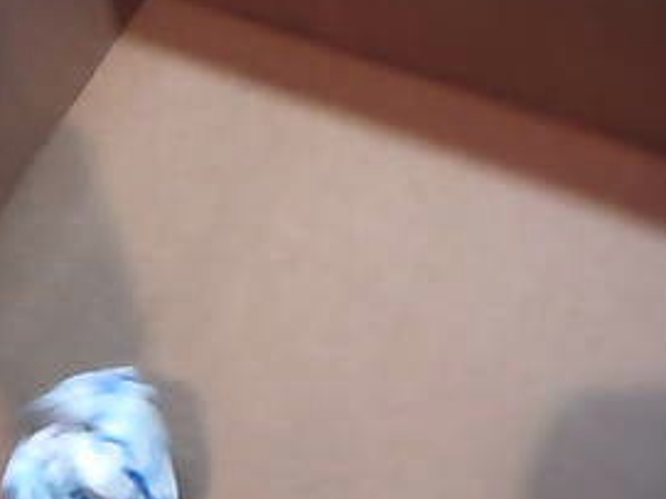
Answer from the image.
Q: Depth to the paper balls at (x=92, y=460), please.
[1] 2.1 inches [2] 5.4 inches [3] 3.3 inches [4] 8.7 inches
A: [4]
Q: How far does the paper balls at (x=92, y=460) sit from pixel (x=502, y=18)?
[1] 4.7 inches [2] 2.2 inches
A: [1]
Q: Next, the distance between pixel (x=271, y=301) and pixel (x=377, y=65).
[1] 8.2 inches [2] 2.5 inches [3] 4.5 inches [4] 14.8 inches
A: [2]
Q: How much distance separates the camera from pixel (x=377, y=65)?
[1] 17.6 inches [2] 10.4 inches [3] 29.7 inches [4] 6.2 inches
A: [2]
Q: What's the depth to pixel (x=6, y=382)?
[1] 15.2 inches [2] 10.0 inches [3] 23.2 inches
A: [2]
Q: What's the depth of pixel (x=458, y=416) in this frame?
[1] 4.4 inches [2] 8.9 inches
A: [2]
